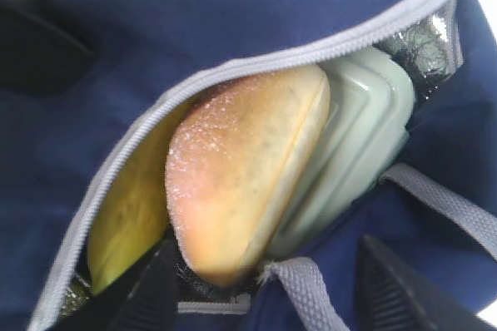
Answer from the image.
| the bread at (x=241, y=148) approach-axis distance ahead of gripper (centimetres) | 6.8 |
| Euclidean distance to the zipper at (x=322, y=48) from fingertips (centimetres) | 7.2 |
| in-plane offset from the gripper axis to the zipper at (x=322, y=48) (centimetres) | right by 2.0; up by 5.8 |
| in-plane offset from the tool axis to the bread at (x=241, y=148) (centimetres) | left by 0.8; up by 1.4 |
